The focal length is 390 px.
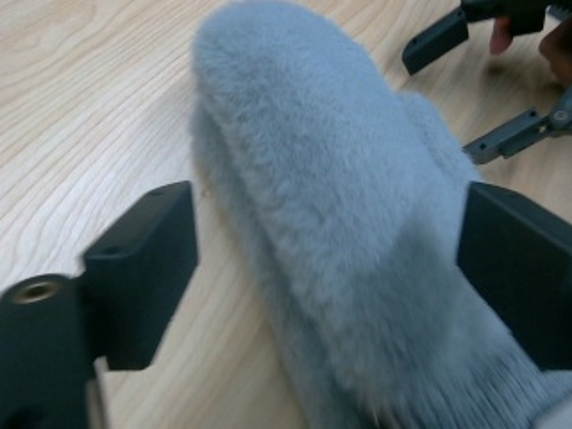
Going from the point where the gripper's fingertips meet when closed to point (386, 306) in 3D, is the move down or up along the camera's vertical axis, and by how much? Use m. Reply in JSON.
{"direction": "down", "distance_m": 0.020}

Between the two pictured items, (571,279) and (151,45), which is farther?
(151,45)

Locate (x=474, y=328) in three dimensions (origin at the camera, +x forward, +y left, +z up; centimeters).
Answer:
(11.3, -5.6, -3.4)

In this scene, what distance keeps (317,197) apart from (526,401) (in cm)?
8.4

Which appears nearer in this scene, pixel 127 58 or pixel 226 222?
pixel 226 222

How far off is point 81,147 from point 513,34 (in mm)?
244

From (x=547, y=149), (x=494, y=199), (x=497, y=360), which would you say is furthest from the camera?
(x=547, y=149)

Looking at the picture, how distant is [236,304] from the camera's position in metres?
0.16

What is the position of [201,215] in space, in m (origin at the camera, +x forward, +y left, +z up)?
(0.179, 0.039, 0.000)

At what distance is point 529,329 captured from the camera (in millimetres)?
77

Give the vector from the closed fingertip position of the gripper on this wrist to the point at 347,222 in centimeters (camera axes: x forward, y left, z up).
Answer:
(0.9, -0.5, 0.4)

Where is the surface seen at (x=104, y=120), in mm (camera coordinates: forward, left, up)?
(189, 87, 45)

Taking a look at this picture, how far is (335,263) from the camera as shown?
117 millimetres

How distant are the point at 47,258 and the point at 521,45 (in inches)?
13.75

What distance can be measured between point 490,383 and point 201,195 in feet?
0.45

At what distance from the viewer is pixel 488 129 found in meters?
0.25

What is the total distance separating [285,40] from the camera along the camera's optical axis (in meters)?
0.16

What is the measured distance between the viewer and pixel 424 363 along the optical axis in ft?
0.35

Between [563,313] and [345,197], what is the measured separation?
0.07 m

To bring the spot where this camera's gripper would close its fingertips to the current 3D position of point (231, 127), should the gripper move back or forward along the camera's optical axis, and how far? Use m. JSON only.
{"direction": "forward", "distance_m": 0.041}

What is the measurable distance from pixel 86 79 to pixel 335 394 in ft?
0.61

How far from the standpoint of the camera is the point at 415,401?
10.4cm

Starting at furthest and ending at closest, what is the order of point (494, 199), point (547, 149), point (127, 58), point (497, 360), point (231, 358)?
point (547, 149) > point (127, 58) > point (231, 358) > point (497, 360) > point (494, 199)

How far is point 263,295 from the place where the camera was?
16.5 cm

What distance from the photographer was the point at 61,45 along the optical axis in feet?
0.67

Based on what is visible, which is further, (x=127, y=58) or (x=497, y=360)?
(x=127, y=58)

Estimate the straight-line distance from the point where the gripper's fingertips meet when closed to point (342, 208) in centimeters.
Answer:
1.5
